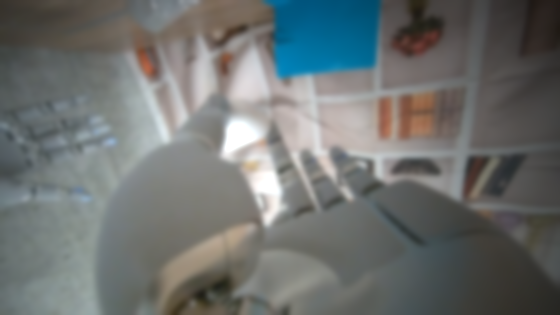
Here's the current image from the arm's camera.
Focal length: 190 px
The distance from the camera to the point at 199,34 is 60.2 centimetres.
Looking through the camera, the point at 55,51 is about 60.3 centimetres away.
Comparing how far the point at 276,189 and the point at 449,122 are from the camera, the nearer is the point at 449,122.
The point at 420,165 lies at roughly 51.9 centimetres from the camera.
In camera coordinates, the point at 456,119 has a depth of 45.6 centimetres.
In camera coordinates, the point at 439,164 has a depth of 50.0 centimetres.
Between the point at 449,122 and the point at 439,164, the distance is 10.0 centimetres.
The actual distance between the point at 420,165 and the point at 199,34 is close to 72.9 centimetres.
